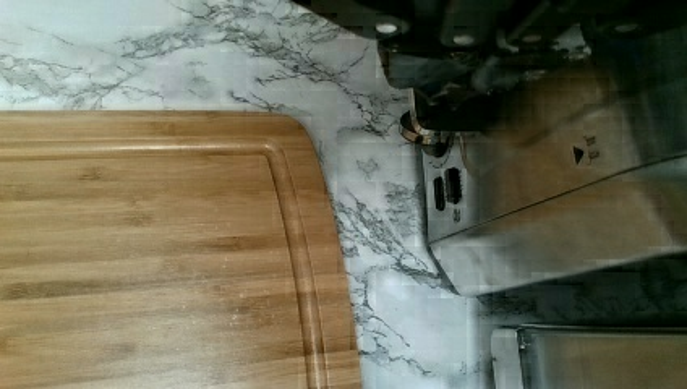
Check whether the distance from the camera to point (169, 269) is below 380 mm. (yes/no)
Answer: Yes
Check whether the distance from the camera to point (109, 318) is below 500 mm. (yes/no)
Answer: Yes
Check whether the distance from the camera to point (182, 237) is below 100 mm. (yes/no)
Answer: No
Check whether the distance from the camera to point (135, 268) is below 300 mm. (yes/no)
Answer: Yes
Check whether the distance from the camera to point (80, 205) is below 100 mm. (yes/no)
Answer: No
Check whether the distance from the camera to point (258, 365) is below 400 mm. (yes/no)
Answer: Yes
